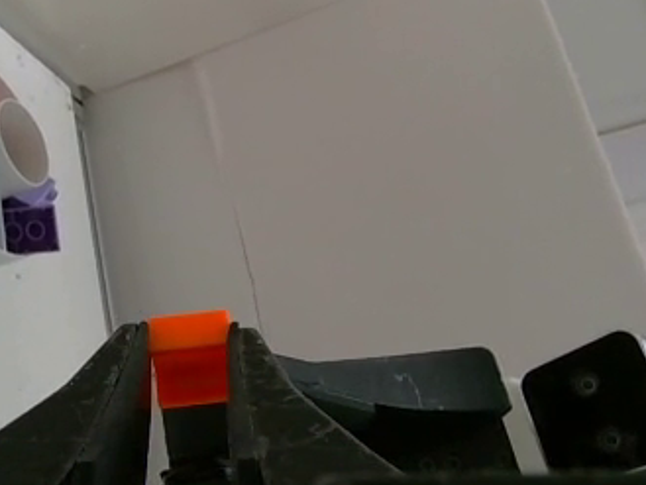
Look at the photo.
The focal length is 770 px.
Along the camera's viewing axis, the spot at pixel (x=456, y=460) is 23 cm out.
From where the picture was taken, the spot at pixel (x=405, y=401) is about 21 cm away.
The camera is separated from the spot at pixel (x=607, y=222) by 82 cm.
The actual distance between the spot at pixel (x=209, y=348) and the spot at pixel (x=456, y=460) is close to 12 cm.
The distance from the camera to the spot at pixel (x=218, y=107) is 95 cm.
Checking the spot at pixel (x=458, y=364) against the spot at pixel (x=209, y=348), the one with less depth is the spot at pixel (x=209, y=348).
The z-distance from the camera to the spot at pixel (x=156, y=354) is 14 cm.
